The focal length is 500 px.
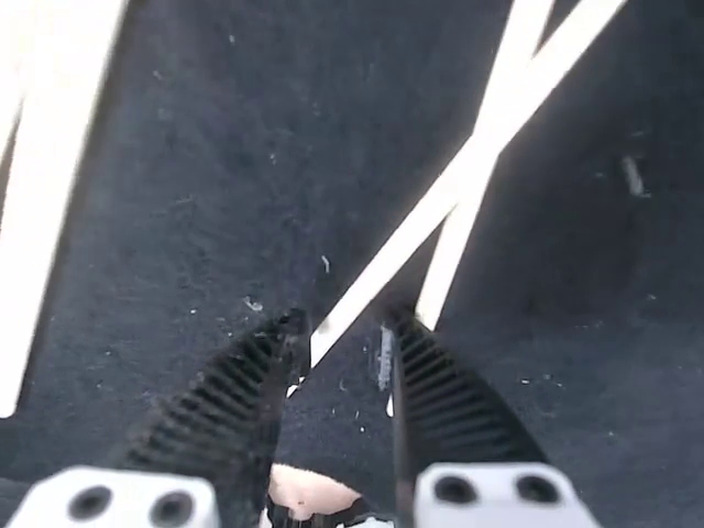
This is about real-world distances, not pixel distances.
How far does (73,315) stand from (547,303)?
120 mm

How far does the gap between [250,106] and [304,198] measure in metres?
0.022

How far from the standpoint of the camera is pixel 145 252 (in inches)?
4.62

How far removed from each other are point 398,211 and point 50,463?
0.499 ft

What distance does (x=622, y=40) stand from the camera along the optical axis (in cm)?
8.8

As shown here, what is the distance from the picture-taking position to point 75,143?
102mm

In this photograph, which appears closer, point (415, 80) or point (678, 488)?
point (415, 80)

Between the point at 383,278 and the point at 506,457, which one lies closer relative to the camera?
the point at 506,457

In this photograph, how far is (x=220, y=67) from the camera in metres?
0.093

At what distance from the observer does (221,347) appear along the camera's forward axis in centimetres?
13.5

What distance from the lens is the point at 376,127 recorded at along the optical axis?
0.099 metres

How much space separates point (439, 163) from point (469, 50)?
0.022 m

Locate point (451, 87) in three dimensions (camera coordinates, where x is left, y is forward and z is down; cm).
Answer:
(-2.0, 9.4, -3.2)

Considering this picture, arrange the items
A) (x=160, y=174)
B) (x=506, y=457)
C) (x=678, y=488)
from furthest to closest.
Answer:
(x=678, y=488) > (x=160, y=174) > (x=506, y=457)

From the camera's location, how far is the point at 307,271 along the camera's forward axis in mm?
119

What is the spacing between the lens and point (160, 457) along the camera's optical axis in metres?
0.084

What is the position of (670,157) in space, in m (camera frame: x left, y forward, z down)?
(-0.066, 0.101, -0.020)

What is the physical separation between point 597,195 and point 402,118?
0.149 feet

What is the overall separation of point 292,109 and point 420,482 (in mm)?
70

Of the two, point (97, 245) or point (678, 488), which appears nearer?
point (97, 245)

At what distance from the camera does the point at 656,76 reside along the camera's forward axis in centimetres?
9.2

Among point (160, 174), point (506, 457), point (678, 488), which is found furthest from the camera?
point (678, 488)

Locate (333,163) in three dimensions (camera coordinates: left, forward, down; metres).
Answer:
(0.002, 0.103, -0.019)
